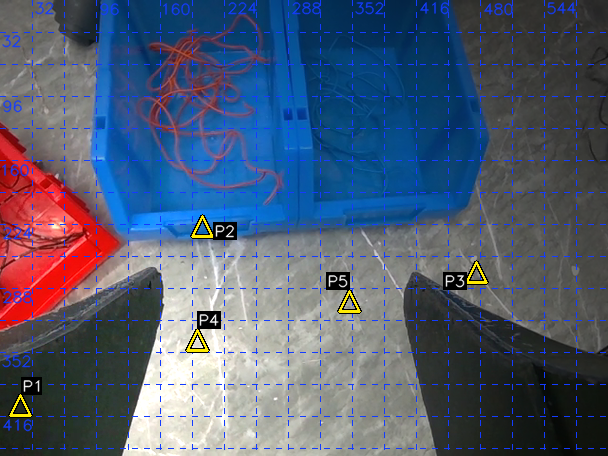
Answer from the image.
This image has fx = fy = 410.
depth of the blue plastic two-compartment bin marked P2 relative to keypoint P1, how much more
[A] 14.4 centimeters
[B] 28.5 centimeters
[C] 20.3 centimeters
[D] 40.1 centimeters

[B]

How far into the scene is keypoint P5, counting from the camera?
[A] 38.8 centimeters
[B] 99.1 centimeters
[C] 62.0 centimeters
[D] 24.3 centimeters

[A]

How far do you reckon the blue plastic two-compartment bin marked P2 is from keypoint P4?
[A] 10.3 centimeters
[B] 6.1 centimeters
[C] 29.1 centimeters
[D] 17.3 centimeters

[A]

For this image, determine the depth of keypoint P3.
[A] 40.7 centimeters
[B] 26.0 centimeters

[A]

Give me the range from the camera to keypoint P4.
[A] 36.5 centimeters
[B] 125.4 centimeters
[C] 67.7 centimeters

[A]

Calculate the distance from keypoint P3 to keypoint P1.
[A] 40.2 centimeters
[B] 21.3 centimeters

[A]

